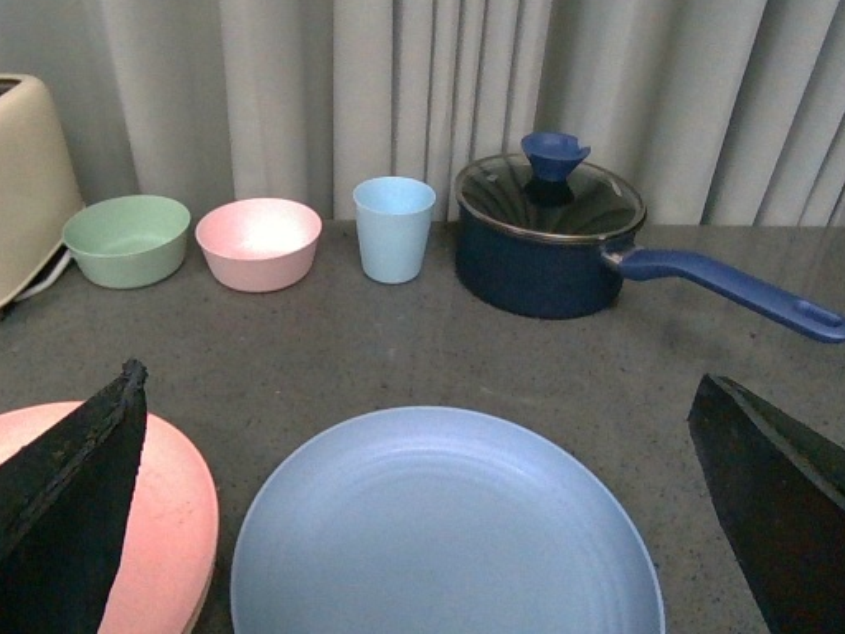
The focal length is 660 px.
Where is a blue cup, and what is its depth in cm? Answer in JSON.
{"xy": [393, 228], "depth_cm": 58.5}
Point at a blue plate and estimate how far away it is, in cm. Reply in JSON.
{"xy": [448, 527], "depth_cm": 38.6}
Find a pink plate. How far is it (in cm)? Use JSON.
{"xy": [175, 510], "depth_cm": 37.8}
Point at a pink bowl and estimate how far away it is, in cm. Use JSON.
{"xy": [259, 243], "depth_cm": 66.7}
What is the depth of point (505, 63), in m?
0.629
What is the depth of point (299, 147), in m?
0.691
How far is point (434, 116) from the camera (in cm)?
65.9
